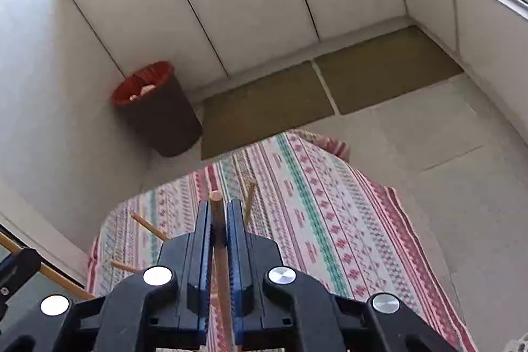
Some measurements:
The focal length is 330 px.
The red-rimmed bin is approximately 23.3 cm in width.
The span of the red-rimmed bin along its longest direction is 36.9 cm.
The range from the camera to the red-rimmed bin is 109.3 cm.
